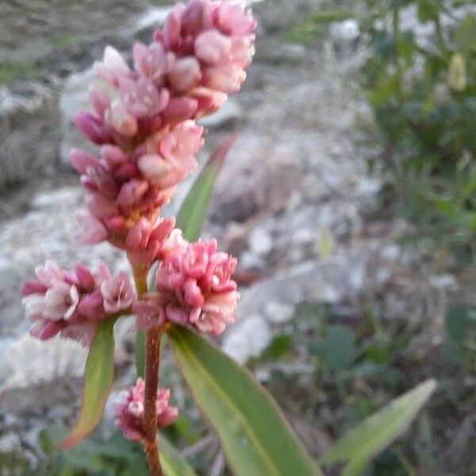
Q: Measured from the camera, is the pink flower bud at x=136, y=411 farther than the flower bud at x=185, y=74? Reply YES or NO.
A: YES
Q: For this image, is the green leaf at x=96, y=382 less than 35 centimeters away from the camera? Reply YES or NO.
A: YES
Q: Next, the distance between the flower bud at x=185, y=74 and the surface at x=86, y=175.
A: Approx. 17 millimeters
